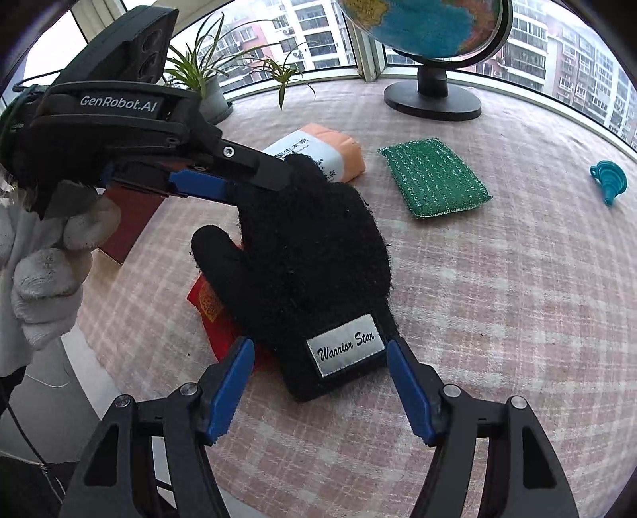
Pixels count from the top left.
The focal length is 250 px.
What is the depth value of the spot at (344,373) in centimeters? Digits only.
13.1
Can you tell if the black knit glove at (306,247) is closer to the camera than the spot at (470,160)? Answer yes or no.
Yes
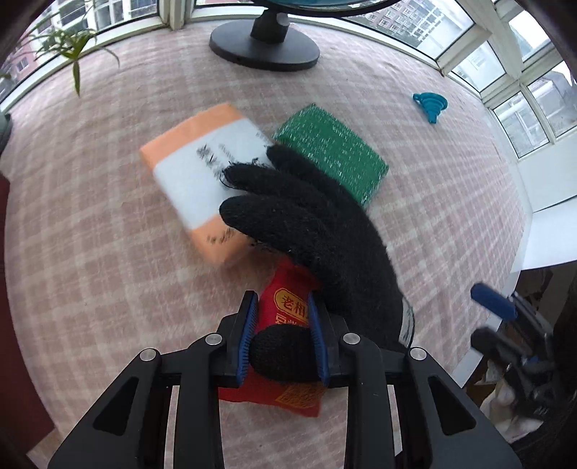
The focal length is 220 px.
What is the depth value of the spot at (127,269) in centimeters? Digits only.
14.3
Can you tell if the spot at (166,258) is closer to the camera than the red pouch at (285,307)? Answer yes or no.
No
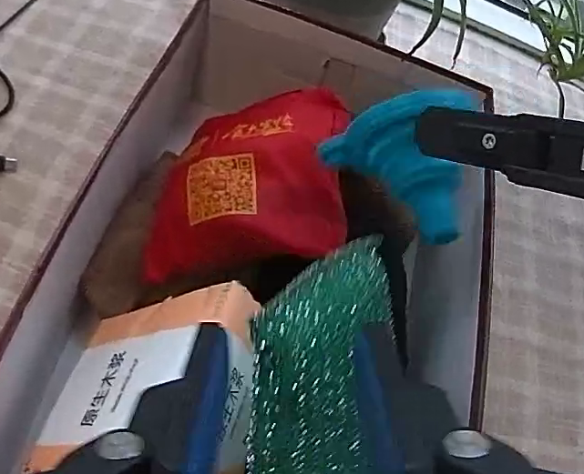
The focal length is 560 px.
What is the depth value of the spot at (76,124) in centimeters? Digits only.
35.0
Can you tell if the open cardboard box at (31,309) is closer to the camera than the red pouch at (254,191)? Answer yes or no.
Yes
